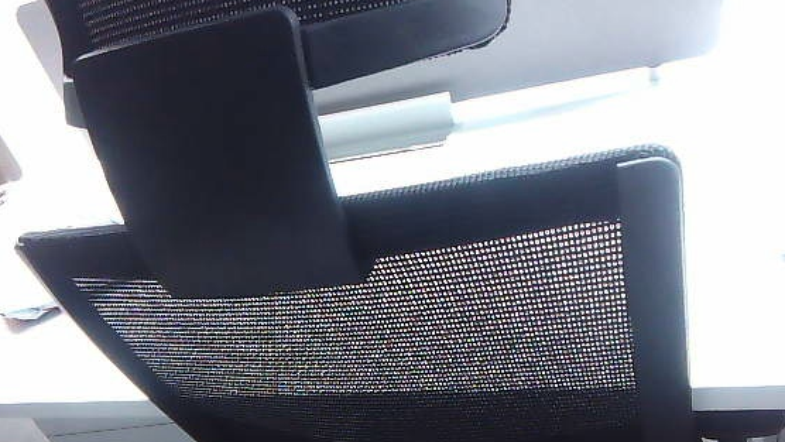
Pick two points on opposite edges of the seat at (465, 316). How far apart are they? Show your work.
Physical size ≈ 44.7 cm
Edge pixels: (72, 316), (684, 316)
Size in the image = 684 - 72 = 612 px
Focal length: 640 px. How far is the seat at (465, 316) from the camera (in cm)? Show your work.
Distance = focal length · physical size / size in the image = 640 · 44.7 / 612 = 46.7 cm
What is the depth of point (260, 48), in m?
0.300
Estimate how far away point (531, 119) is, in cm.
108.6
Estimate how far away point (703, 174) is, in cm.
77.7
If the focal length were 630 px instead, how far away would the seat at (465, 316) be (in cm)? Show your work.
Distance = focal length · physical size / size in the image = 630 · 44.7 / 612 = 46.0 cm
